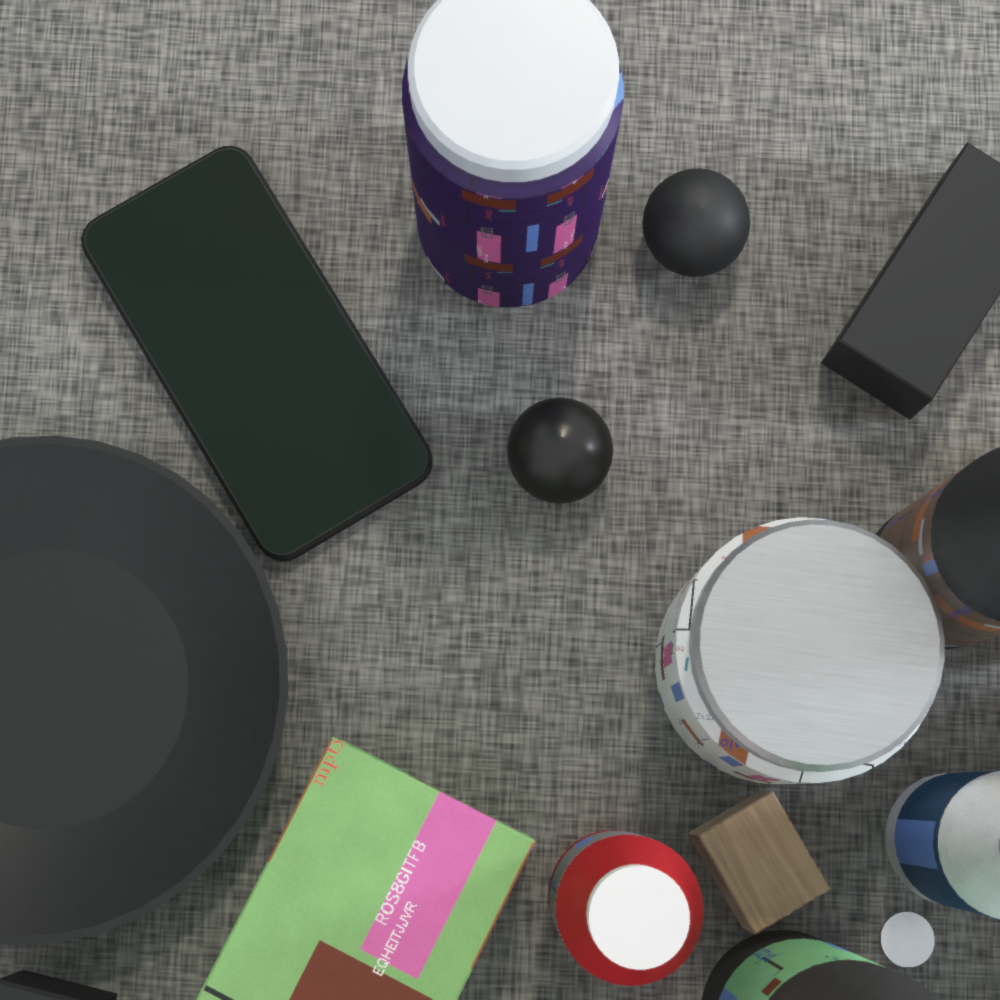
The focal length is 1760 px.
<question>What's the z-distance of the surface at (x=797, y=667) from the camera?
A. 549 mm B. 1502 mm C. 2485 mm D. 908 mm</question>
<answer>A</answer>
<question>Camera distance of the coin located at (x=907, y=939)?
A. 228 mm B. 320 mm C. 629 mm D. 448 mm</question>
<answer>C</answer>
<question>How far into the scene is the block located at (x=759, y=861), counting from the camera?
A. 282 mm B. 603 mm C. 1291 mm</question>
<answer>B</answer>
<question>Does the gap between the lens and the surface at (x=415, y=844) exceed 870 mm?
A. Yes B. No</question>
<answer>B</answer>
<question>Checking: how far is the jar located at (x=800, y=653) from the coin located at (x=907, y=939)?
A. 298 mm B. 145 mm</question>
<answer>B</answer>
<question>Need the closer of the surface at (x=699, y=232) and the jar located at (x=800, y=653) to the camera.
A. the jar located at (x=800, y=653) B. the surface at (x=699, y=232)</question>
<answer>A</answer>
